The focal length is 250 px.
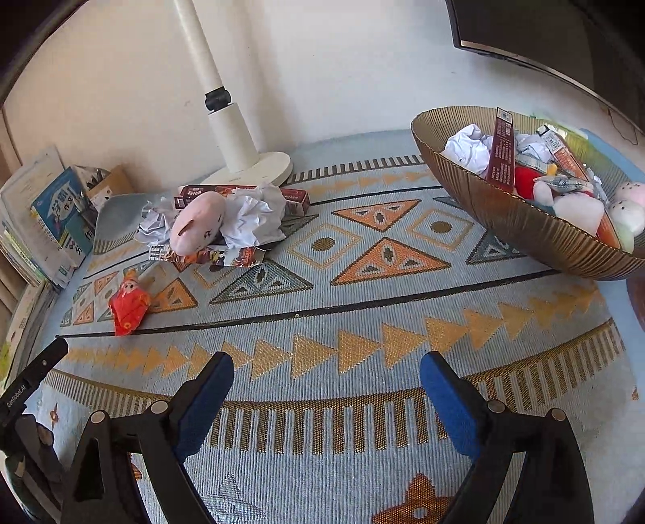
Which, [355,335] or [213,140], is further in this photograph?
[213,140]

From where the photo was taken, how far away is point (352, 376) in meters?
0.131

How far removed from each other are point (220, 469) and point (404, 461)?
0.102m

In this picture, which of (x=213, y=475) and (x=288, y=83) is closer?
(x=213, y=475)

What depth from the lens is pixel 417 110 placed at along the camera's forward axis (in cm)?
30.9

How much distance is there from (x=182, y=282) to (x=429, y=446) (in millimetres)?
239

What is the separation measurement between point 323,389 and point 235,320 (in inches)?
3.31

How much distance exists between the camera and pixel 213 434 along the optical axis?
0.394ft

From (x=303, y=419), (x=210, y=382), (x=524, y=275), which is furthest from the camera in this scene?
(x=524, y=275)

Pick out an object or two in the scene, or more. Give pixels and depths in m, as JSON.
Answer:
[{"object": "ribbed bowl", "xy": [524, 225], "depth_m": 0.098}]

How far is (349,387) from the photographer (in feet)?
0.416

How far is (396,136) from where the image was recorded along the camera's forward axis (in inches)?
12.82

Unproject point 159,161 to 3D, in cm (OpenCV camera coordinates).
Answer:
(-32.0, -24.1, 35.9)

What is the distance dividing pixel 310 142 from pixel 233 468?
429 millimetres

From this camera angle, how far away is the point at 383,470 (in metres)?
0.094

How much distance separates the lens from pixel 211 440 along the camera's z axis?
11.8 centimetres

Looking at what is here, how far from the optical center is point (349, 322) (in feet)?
0.500

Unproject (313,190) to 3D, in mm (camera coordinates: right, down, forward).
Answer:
(-14, -108, 267)
